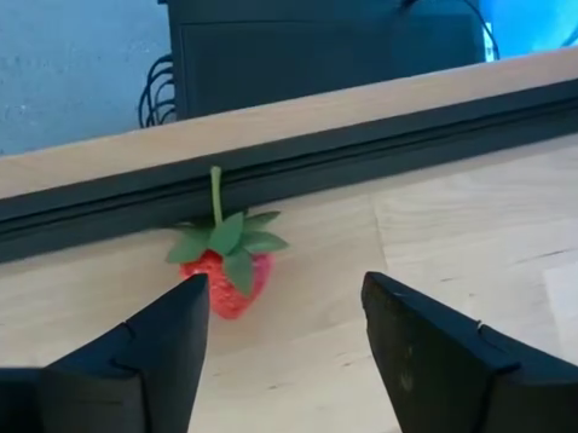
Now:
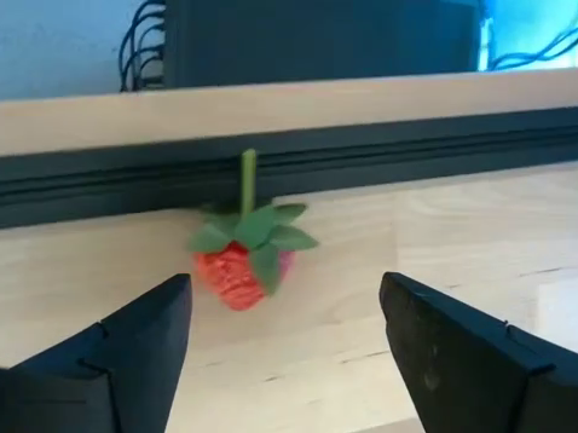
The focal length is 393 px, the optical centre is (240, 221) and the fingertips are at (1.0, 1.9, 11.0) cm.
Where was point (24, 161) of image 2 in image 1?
[23, 199]
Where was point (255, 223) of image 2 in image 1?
[226, 231]
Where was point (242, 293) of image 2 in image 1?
[225, 300]
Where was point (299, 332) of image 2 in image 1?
[296, 336]
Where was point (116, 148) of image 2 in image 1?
[100, 179]
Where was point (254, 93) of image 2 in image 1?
[228, 118]
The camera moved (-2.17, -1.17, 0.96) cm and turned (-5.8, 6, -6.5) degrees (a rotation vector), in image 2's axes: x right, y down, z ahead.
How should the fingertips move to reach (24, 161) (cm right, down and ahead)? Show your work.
Match in image 1: (23, 199)
Lens distortion: small
Corrected for the turn = (23, 199) rotated by (5.8, -6, 6.5) degrees = (-31, 127)
Shift in x = -31 - 24 = -55 px
Pixels from centre = -31 - 240 = -271 px
Depth = (focal length * move right - pixels from centre * move ahead) / shift = (393 * (-2.17) - (-271) * 0.96) / (-55) = (-852.81 - (-260.16)) / (-55) = -592.65 / (-55) = 10.8 cm
Right of the camera = (x - centre x) * depth / focal length = (24 - 240) * 10.8 / 393 = -5.9 cm
Down from the camera = (y - centre y) * depth / focal length = (161 - 221) * 10.8 / 393 = -1.6 cm
From the fingertips = (right, down, depth) - fingertips = (-5.9, -1.6, 10.8) - (1.0, 1.9, 11.0) = (-6.9, -3.5, -0.2) cm
Between the fingers? no
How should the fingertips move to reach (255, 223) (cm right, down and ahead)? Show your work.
Match in image 1: (226, 231)
Lens distortion: small
Corrected for the turn = (226, 231) rotated by (5.8, -6, 6.5) degrees = (186, 187)
Shift in x = 186 - 255 = -69 px
Pixels from centre = 186 - 240 = -54 px
Depth = (focal length * move right - pixels from centre * move ahead) / shift = (393 * (-2.17) - (-54) * 0.96) / (-69) = (-852.81 - (-51.84)) / (-69) = -800.97 / (-69) = 11.6 cm
Right of the camera = (x - centre x) * depth / focal length = (255 - 240) * 11.6 / 393 = 0.4 cm
Down from the camera = (y - centre y) * depth / focal length = (223 - 221) * 11.6 / 393 = 0.1 cm
From the fingertips = (right, down, depth) - fingertips = (0.4, 0.1, 11.6) - (1.0, 1.9, 11.0) = (-0.6, -1.8, 0.6) cm
Between the fingers? maybe
